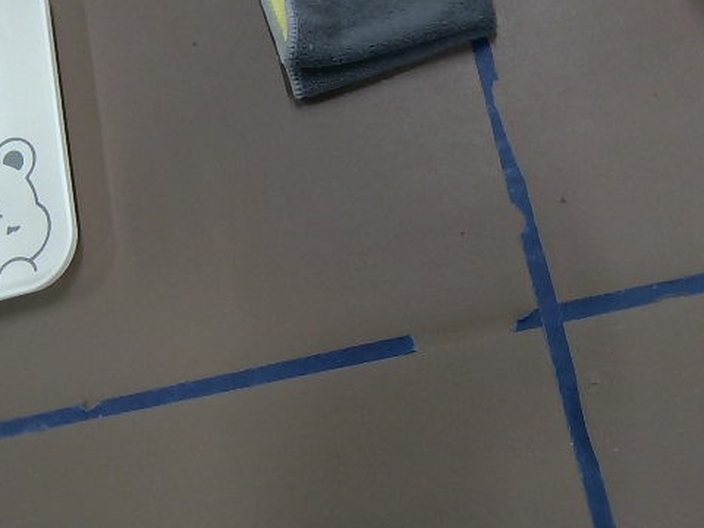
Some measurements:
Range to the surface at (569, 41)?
About 37.2 centimeters.

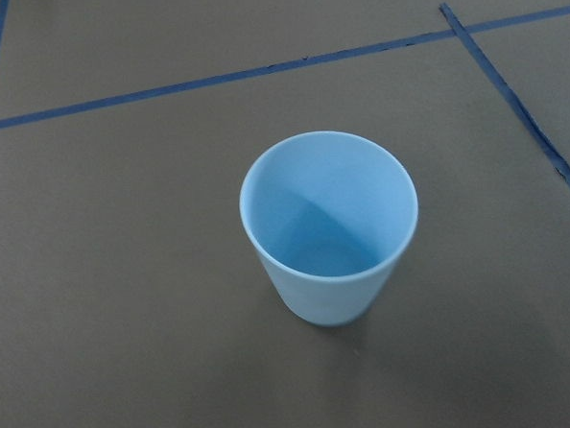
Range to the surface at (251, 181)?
About 20.2 centimeters.

